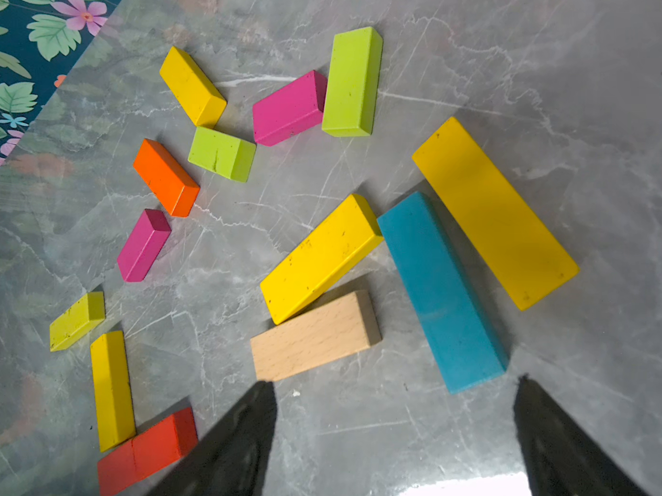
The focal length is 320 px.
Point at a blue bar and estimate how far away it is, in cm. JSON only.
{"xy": [441, 291], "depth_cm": 15.7}
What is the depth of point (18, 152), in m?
0.529
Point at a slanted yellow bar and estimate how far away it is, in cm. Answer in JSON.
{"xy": [319, 259], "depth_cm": 19.7}
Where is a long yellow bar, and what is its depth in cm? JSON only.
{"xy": [493, 213], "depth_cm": 15.1}
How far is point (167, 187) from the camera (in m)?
0.281
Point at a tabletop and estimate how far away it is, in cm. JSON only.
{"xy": [657, 184], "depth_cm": 13.4}
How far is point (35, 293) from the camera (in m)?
0.427
